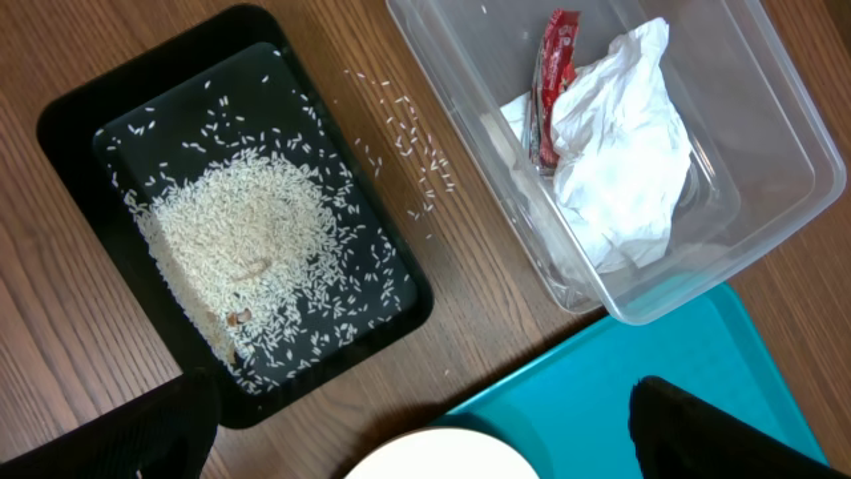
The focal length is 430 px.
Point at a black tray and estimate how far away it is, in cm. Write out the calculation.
Pixel: (226, 51)
Endpoints: (142, 55), (332, 377)
Size in pixels = √((332 − 142)² + (377 − 55)²) = 374 px
Physical size ≈ 28.7 cm
Distance from the camera = focal length × physical size ÷ size in pixels = 430 × 28.7 ÷ 374 = 33.0 cm
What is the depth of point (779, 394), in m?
0.382
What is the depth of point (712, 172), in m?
0.378
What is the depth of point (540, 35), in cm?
36.0
